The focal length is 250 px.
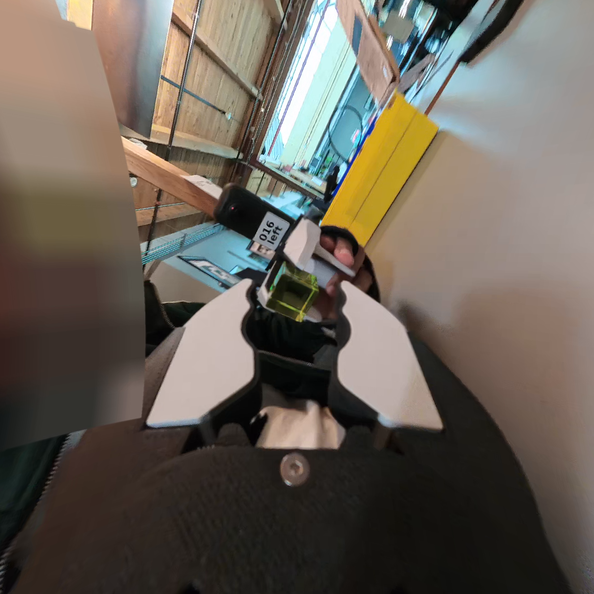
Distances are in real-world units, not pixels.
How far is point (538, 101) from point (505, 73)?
14.7 centimetres

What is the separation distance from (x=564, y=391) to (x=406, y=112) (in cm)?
48.9

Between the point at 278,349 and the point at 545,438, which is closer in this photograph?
the point at 545,438

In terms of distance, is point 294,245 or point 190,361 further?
point 294,245

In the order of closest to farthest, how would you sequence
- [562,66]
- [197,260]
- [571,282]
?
[571,282] < [562,66] < [197,260]

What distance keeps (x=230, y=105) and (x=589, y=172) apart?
19.488 feet

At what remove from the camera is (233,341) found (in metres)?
0.087

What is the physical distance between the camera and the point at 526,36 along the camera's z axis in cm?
29.9

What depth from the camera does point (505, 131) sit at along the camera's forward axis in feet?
0.768

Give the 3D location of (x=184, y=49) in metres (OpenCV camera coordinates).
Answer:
(-1.440, -3.175, 3.191)

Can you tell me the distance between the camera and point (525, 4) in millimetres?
352

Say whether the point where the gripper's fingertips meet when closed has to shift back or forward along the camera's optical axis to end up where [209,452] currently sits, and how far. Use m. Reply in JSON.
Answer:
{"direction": "back", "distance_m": 0.093}

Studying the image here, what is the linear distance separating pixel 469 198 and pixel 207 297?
4239 millimetres

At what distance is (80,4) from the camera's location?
162.2 cm

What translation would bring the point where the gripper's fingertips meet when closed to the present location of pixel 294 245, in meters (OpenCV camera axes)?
(-0.001, -0.028, 0.026)

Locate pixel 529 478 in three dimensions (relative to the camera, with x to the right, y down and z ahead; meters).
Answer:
(0.088, 0.069, 0.095)

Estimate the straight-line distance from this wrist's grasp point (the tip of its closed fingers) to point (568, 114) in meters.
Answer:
0.220

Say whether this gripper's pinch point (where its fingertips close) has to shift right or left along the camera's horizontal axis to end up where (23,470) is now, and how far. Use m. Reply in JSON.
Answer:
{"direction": "left", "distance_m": 0.179}

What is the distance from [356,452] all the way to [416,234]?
31.2 centimetres

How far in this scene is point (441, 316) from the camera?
0.618 ft

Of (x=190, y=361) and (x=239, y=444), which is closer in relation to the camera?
(x=239, y=444)

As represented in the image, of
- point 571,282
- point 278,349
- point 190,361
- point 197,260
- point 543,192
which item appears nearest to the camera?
point 190,361

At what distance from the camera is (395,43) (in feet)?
11.589

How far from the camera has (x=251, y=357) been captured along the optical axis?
3.18 inches

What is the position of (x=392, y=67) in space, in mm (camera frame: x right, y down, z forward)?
(343, -825, 895)

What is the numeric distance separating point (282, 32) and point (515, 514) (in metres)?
6.869

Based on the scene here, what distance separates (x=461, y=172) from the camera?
10.93 inches
